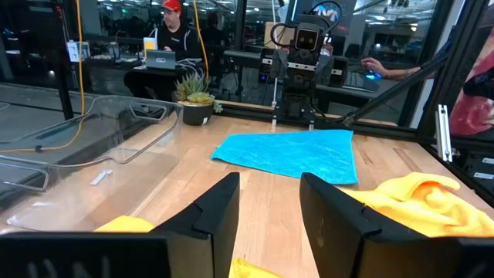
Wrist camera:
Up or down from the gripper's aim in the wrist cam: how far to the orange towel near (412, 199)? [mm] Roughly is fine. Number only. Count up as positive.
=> -151
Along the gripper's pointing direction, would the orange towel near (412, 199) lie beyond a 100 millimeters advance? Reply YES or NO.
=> YES.
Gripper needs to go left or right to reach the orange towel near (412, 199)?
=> right
